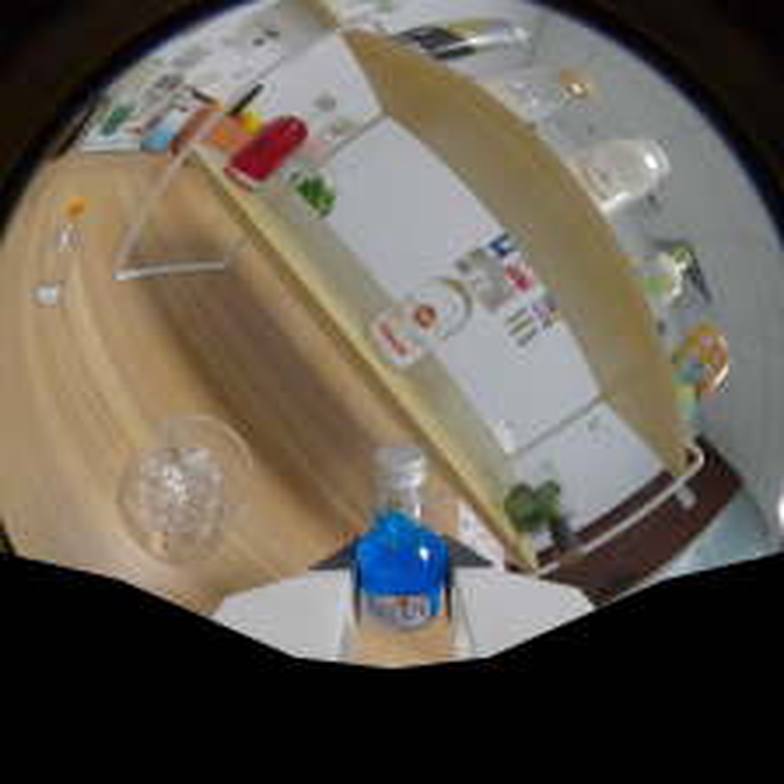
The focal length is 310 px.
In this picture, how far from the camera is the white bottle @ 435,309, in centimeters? 17.6 cm.
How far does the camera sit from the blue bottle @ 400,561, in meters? 0.093 m.
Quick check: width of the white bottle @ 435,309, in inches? 1.4 in.
